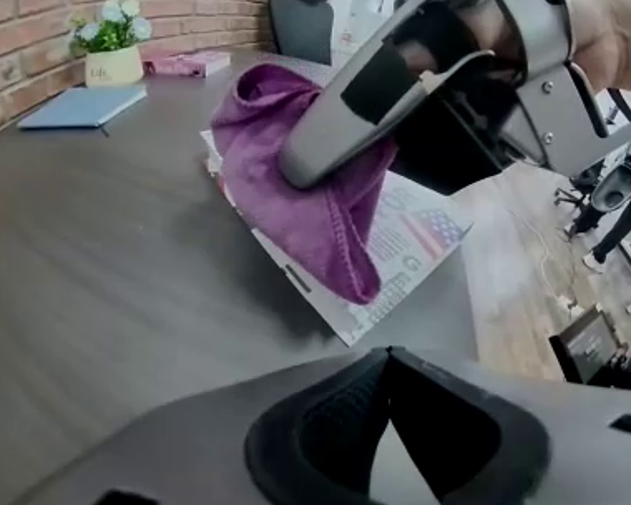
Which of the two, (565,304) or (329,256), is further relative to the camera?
(565,304)

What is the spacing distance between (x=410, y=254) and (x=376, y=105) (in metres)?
0.108

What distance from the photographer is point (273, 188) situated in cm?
13.8

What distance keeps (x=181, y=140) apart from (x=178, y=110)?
4.44 inches

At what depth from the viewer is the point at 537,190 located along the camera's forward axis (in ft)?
6.980

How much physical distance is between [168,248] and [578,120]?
28.5cm

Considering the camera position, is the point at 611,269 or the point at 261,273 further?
the point at 611,269

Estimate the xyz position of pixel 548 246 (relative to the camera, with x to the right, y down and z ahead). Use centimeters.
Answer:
(188.4, -0.6, 148.8)

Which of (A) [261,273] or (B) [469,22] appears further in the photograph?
(A) [261,273]

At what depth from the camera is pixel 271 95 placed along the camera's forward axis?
0.130 meters

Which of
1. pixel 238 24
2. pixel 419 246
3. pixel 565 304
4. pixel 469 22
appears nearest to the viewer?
pixel 469 22

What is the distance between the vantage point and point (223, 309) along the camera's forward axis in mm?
171

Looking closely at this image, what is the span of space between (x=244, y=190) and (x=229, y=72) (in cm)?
59.4

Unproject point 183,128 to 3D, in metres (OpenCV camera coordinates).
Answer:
(-0.192, -0.166, 0.325)

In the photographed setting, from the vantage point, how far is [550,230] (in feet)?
5.375

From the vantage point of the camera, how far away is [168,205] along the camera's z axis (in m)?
0.228

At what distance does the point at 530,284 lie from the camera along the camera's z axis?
1218 millimetres

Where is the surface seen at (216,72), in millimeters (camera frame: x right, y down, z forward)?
(-263, -423, 528)

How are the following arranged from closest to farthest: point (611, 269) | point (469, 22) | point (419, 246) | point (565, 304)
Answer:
point (469, 22)
point (419, 246)
point (565, 304)
point (611, 269)

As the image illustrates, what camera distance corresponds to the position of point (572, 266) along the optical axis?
135.6 cm

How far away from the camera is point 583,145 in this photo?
7.3 centimetres

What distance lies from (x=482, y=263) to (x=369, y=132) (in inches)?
61.64

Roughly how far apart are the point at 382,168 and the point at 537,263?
197.0 cm
